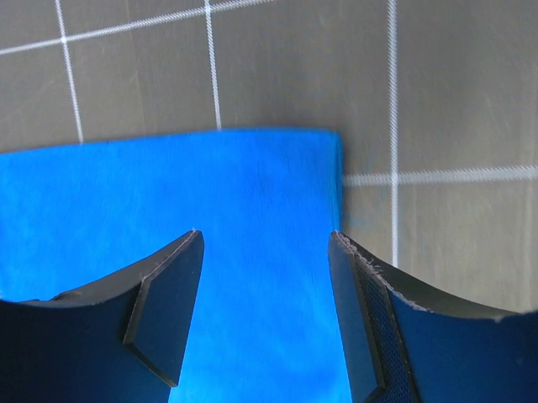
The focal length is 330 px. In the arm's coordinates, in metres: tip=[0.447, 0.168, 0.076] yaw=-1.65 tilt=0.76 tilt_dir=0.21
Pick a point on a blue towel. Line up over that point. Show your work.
Blue towel: at (97, 206)
Going straight down, the gripper lands at: (290, 216)
Gap right in the picture ≈ -0.142 m
Gap up in the picture ≈ 0.000 m
Picture right, in the arm's axes = (cos(yaw), sin(yaw)) = (cos(-1.65), sin(-1.65)) = (-0.079, -0.997)
Picture up, in the arm's axes = (-sin(yaw), cos(yaw)) = (0.997, -0.079)
Move = gap right * picture right + gap up * picture up = -0.142 * (-0.079, -0.997) + 0.000 * (0.997, -0.079) = (0.011, 0.142) m
Goal = tip + move = (0.447, 0.168) + (0.011, 0.142) = (0.458, 0.310) m
Length of the move = sqrt(0.011^2 + 0.142^2) = 0.142 m
Already lined up (within 0.02 m)? 0.142 >= 0.02, so no
